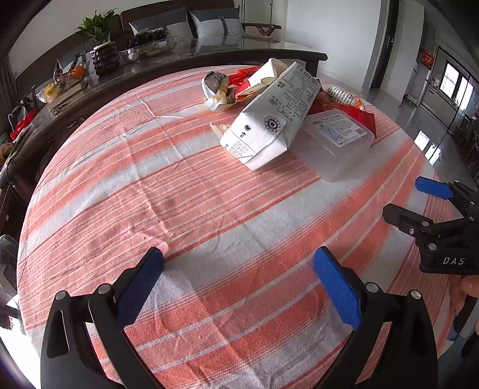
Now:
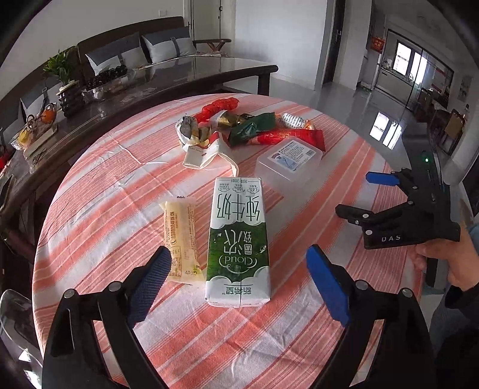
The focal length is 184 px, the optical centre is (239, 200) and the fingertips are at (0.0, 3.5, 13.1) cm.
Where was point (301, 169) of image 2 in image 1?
[347, 146]
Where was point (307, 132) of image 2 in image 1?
[358, 111]
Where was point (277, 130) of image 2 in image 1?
[323, 101]
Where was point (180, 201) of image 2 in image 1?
[184, 159]
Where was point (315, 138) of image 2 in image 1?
[366, 120]
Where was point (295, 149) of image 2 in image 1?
[342, 123]
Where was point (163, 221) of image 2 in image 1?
[156, 179]
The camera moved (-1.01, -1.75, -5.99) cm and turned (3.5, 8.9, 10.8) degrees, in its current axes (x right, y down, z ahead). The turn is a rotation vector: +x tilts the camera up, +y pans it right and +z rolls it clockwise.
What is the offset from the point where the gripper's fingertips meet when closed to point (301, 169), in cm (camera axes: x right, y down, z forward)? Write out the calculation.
Same point in image 1: (347, 146)
Lens distortion: too large to triangulate
Estimated depth ≈ 21.4 cm
Right of the camera ≈ 7.6 cm
Down from the camera ≈ -3.8 cm
Offset = (right, down, depth) − fingertips = (7.6, -3.8, 21.4) − (0.0, 3.5, 13.1) = (7.6, -7.3, 8.3) cm
Between the fingers? no
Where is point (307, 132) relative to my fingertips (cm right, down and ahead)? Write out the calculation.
Same point in image 1: (358, 111)
Lens distortion: too large to triangulate
Estimated depth ≈ 26.6 cm
Right of the camera ≈ 11.0 cm
Down from the camera ≈ -10.9 cm
Offset = (right, down, depth) − fingertips = (11.0, -10.9, 26.6) − (0.0, 3.5, 13.1) = (11.0, -14.4, 13.5) cm
Between the fingers? no
